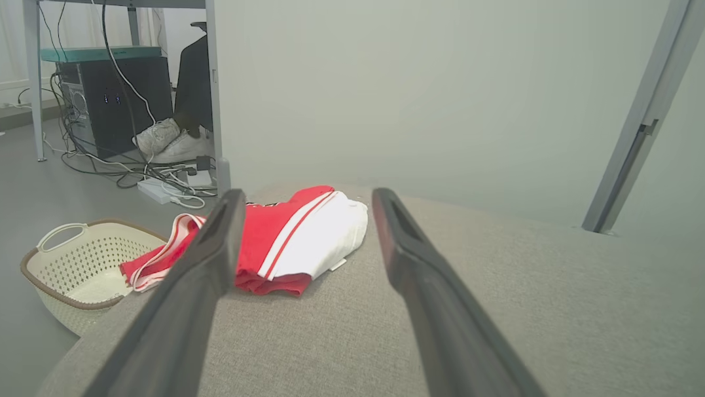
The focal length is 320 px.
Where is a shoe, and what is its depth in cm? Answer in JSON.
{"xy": [154, 139], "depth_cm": 145.6}
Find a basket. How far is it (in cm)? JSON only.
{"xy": [72, 273], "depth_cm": 78.3}
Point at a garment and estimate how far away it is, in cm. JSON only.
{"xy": [302, 232], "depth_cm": 34.7}
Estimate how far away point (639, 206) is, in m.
0.679
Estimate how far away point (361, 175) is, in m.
0.874
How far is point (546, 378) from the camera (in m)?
0.238
